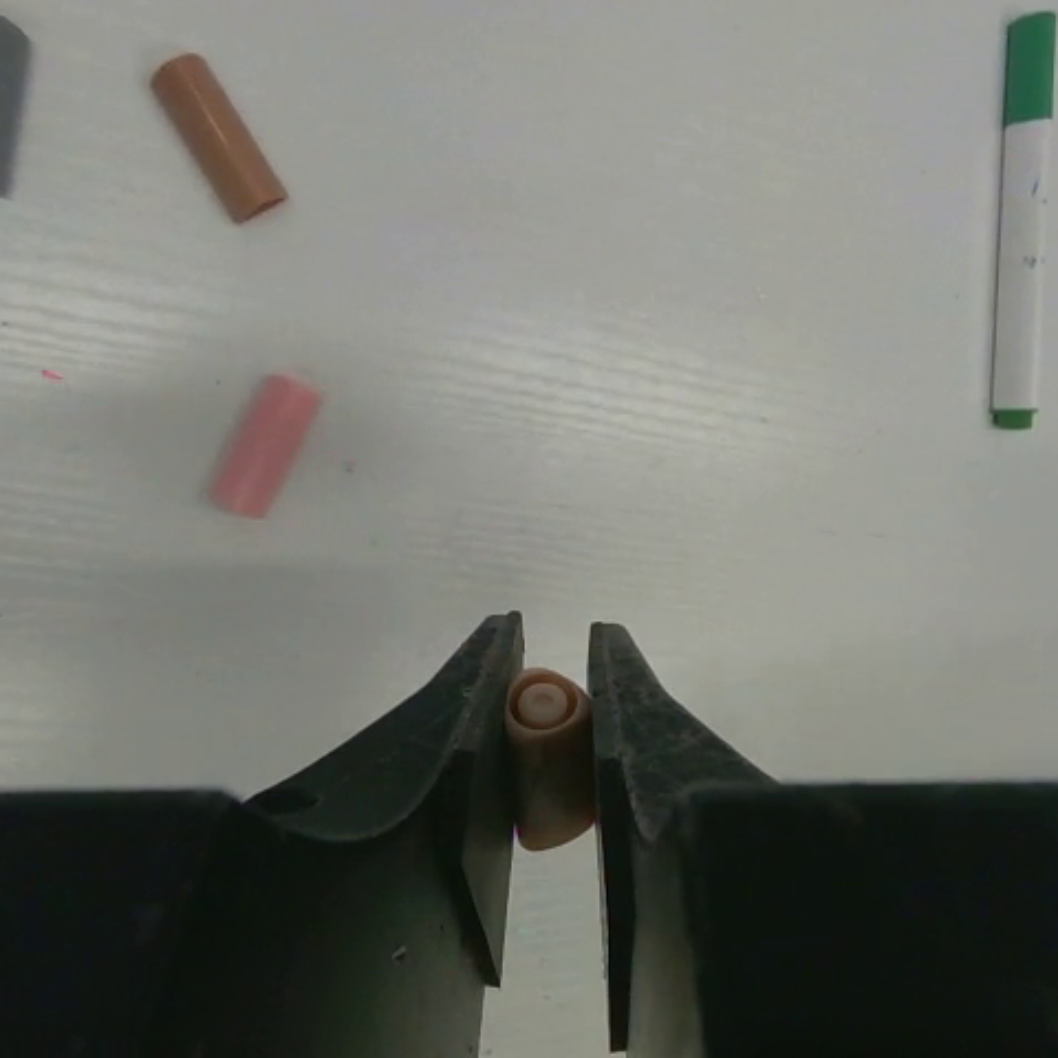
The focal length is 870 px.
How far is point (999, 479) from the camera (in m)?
0.280
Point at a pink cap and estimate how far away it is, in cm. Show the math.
Pixel: (258, 461)
Opposite edges: (232, 513), (298, 381)
Size in the image = √((298 − 232)² + (513 − 381)²) = 148 px
Real size ≈ 3.2 cm
Distance = focal length × real size / size in the image = 870 × 3.2 / 148 = 18.8 cm
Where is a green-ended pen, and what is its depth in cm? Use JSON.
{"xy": [1032, 34], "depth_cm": 25.0}
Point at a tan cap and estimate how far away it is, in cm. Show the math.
Pixel: (190, 93)
Opposite edges: (192, 151), (241, 121)
Size in the image = √((241 − 192)² + (151 − 121)²) = 57 px
Real size ≈ 1.2 cm
Distance = focal length × real size / size in the image = 870 × 1.2 / 57 = 18.3 cm
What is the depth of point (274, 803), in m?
0.074
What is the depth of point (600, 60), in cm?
20.7
